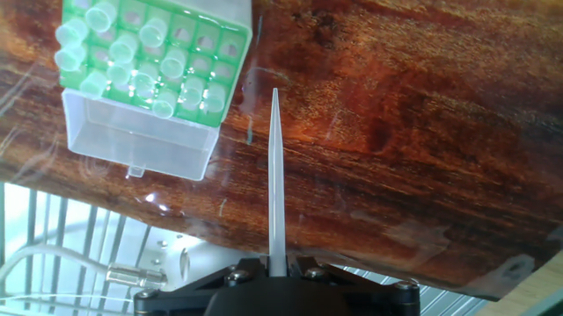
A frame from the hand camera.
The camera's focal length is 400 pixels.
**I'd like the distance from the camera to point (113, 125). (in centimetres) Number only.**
40.7

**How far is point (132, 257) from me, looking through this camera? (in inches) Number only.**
24.9

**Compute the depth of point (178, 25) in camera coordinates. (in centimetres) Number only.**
27.3

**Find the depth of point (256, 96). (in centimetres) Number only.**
46.5

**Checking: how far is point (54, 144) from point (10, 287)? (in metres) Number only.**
0.346

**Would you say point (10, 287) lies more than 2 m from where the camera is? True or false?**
false

